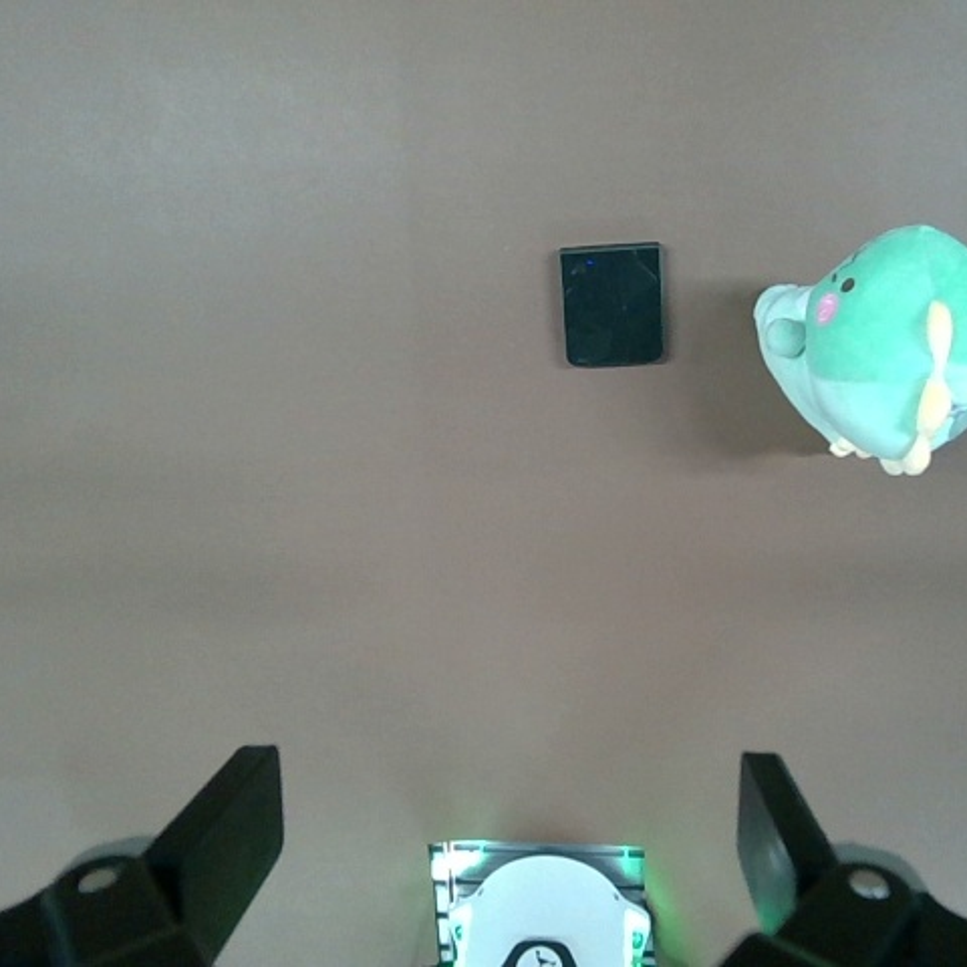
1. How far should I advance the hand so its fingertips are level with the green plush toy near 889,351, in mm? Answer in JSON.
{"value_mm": 247}
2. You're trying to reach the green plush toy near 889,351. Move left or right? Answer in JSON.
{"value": "right"}
